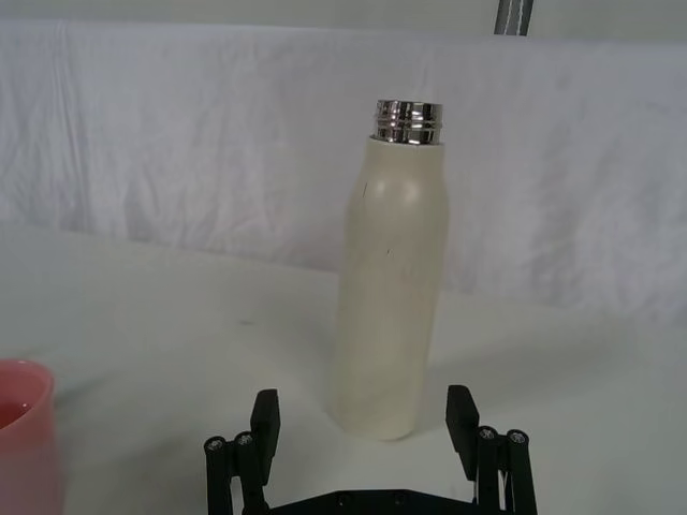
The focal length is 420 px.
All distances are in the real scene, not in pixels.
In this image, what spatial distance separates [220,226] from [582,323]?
20.43 inches

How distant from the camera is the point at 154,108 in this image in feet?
2.036

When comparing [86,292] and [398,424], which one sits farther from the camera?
[86,292]

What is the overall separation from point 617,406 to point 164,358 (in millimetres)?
393

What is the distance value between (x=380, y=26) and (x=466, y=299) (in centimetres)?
44.2

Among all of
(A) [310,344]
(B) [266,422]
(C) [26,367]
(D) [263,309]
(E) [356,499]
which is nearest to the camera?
(E) [356,499]

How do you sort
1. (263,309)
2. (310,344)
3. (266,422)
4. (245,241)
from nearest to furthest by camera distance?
(266,422), (310,344), (263,309), (245,241)

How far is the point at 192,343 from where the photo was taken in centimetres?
40.1

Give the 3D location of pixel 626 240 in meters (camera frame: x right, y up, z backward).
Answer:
(0.359, 0.030, -0.539)

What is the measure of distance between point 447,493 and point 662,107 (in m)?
0.491

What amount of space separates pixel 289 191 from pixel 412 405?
1.310 feet

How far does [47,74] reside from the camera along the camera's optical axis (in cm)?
64.0

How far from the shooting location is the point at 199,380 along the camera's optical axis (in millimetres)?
351

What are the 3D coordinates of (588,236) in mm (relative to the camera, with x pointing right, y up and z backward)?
(315, 36, -547)

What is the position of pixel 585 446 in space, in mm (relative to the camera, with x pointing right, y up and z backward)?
(175, -134, -307)

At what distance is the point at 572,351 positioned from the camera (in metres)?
0.430

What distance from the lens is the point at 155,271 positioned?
1.787 feet

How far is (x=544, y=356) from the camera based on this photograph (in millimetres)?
418

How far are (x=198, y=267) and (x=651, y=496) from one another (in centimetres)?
51.6

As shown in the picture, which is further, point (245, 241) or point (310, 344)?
point (245, 241)

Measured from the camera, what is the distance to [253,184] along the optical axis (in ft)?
2.044

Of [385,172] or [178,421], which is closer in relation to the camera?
[385,172]

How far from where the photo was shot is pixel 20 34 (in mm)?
628
